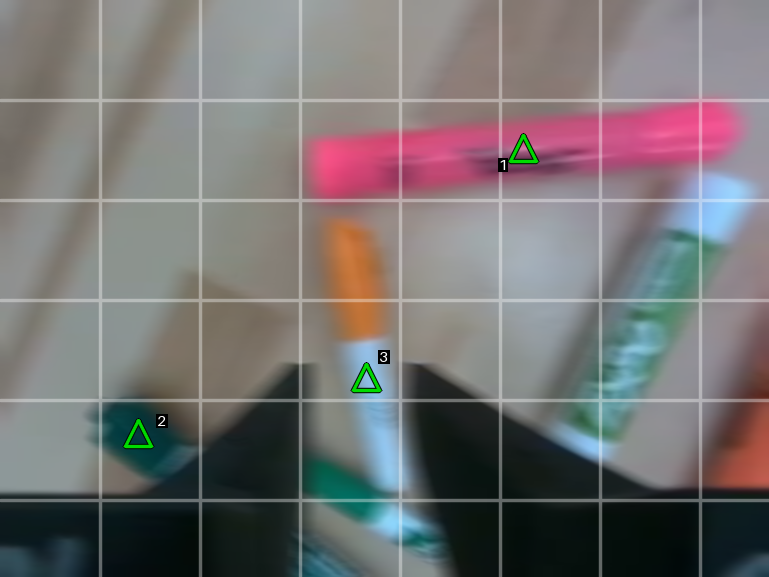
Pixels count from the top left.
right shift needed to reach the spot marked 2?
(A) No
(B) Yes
A
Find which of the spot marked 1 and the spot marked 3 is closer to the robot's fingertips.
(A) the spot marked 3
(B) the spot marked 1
A
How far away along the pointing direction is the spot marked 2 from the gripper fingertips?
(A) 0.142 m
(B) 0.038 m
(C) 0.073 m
B
